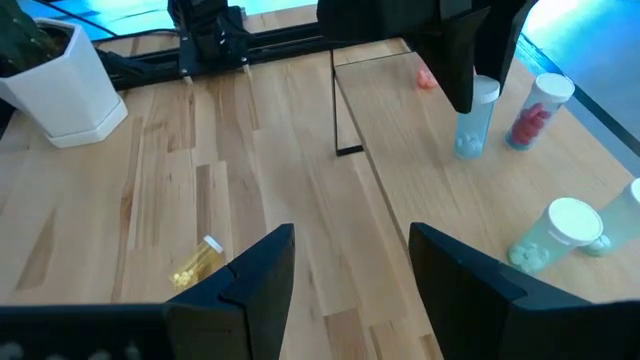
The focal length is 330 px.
1. Aligning with the white cap near (x=552, y=84). Lateral correction? Vertical correction, in meters? Count left and down as positive.
-0.157, -0.038
2. How far must I push the gripper forward so the fingertips line up with the white cap near (x=552, y=84), in meters?
0.152
